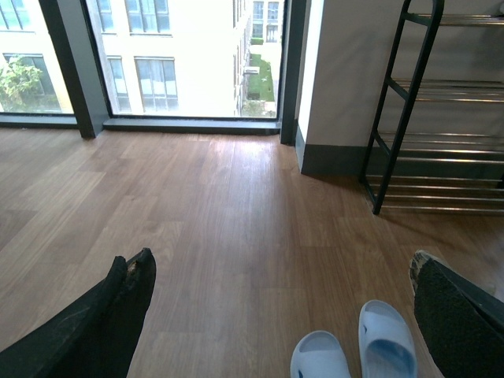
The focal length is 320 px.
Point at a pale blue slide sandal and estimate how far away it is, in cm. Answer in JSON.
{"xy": [317, 356], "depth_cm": 51.7}
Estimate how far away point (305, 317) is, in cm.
64.2
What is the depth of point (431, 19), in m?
0.61
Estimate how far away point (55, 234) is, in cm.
84.1
